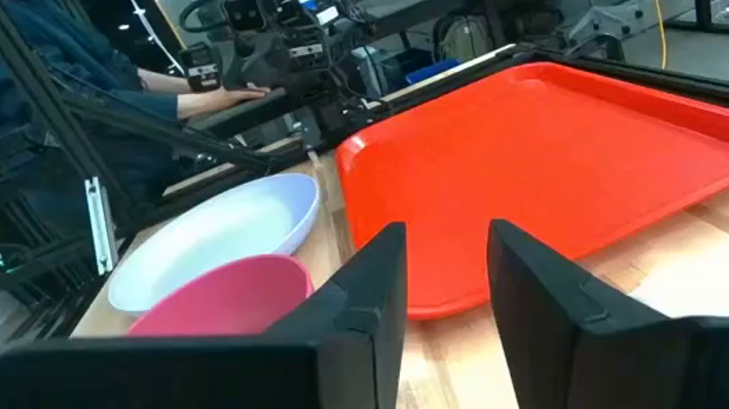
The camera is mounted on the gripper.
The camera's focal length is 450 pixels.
Sideways, where's the red tray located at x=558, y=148 compared to the fingertips?
15.5 cm to the right
Going 70 cm along the direction the fingers point: short of the red tray still?
no
